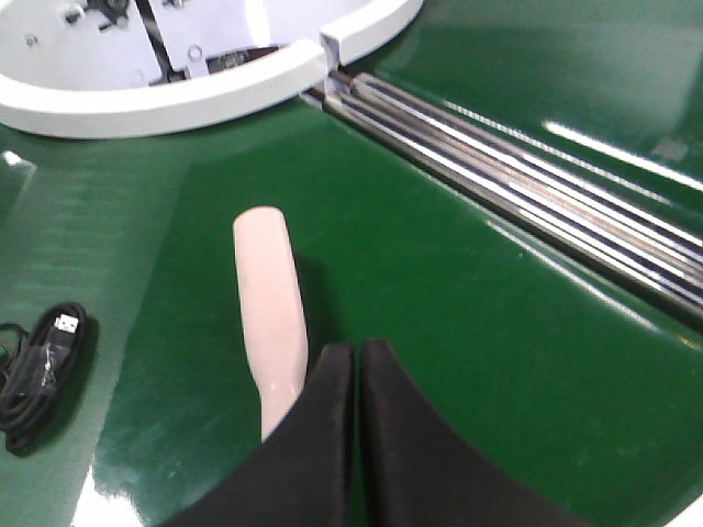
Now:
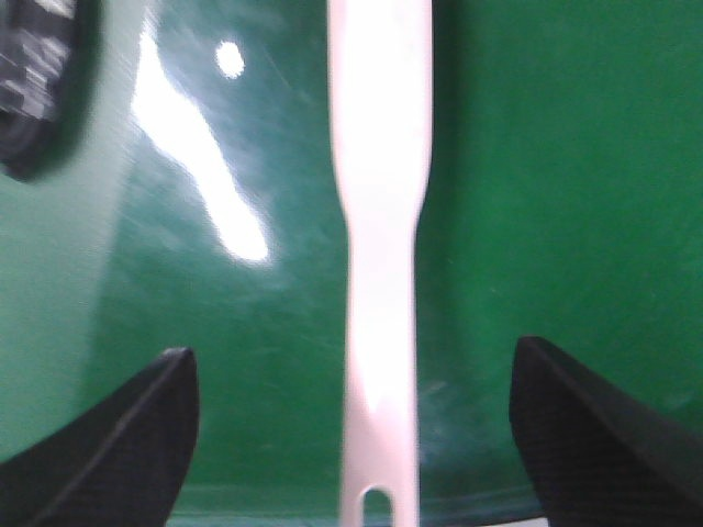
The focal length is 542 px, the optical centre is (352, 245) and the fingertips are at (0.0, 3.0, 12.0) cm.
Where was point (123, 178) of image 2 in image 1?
[99, 435]
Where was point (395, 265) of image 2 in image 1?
[291, 397]
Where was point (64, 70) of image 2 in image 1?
[64, 361]
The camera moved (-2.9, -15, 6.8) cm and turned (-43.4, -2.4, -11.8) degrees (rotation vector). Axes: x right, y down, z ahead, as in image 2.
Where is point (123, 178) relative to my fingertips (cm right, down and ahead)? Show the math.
In image 1: (99, 435)
Lens distortion: small
With the camera's turn undone = (99, 435) rotated by (43.4, 2.4, 11.8) degrees = (121, -53)
Parallax in y = -53 - 178 = -231 px
Pixels from centre = -53 - 245 = -298 px
Depth = (focal length * move down - pixels from centre * move ahead) / parallax = (542 * (-15) - (-298) * 6.8) / (-231) = (-8130 - (-2026.4)) / (-231) = -6103.6 / (-231) = 26.4 cm
Right of the camera = (x - centre x) * depth / focal length = (123 - 352) * 26.4 / 542 = -11.2 cm
Down from the camera = (y - centre y) * depth / focal length = (178 - 245) * 26.4 / 542 = -3.3 cm
Offset = (right, down, depth) - fingertips = (-11.2, -3.3, 26.4) - (0.0, 3.0, 12.0) = (-11.2, -6.3, 14.4) cm
Between the fingers? no
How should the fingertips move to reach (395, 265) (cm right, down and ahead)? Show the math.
In image 1: (291, 397)
Lens distortion: small
With the camera's turn undone = (291, 397) rotated by (43.4, 2.4, 11.8) degrees = (325, -52)
Parallax in y = -52 - 265 = -317 px
Pixels from centre = -52 - 245 = -297 px
Depth = (focal length * move down - pixels from centre * move ahead) / parallax = (542 * (-15) - (-297) * 6.8) / (-317) = (-8130 - (-2019.6)) / (-317) = -6110.4 / (-317) = 19.3 cm
Right of the camera = (x - centre x) * depth / focal length = (395 - 352) * 19.3 / 542 = 1.5 cm
Down from the camera = (y - centre y) * depth / focal length = (265 - 245) * 19.3 / 542 = 0.7 cm
Offset = (right, down, depth) - fingertips = (1.5, 0.7, 19.3) - (0.0, 3.0, 12.0) = (1.5, -2.3, 7.3) cm
Between the fingers? no
